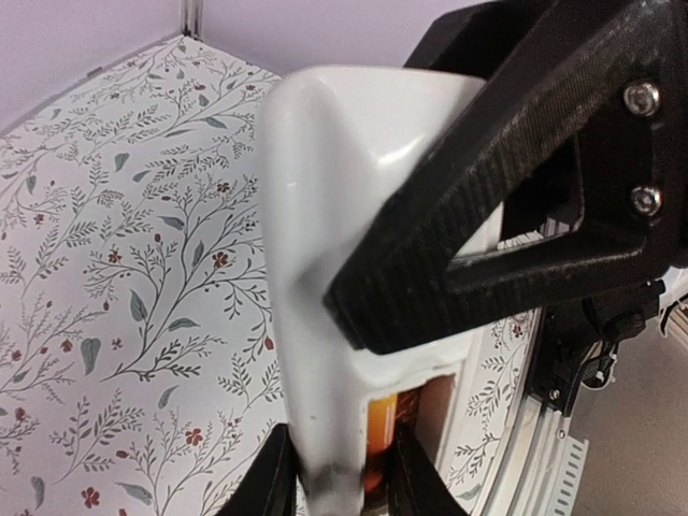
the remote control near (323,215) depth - 53 millimetres
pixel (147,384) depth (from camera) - 257 millimetres
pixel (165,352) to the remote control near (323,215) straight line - 281 millimetres
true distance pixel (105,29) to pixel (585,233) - 663 millimetres
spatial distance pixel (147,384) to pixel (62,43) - 502 millimetres
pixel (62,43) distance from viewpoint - 373 millimetres
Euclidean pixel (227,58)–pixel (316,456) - 606 millimetres
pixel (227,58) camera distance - 523 millimetres
